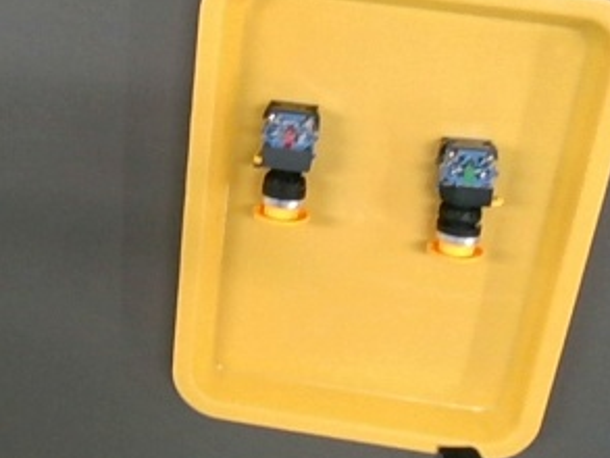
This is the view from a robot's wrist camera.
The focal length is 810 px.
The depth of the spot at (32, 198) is 23 inches.
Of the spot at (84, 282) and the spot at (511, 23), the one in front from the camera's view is the spot at (511, 23).
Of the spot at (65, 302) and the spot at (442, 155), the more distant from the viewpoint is the spot at (65, 302).
